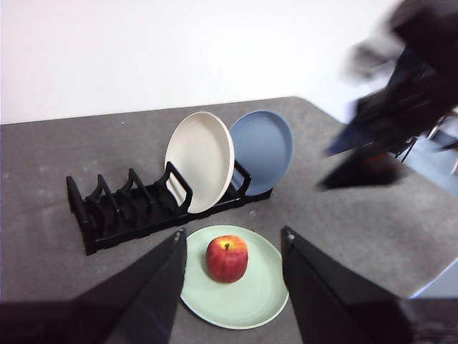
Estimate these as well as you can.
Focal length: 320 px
how much left or right till im lined up with the pale mint-green round plate at (x=245, y=304) -> right: 19 millimeters
In gripper terms, how much left/right and up/down until the tool tip points at the apple at (x=226, y=256)? -> left: 12 millimeters, then down: 237 millimeters
how far forward along the gripper's axis is the apple at (x=226, y=256) relative to the finger tips -> 327 millimeters
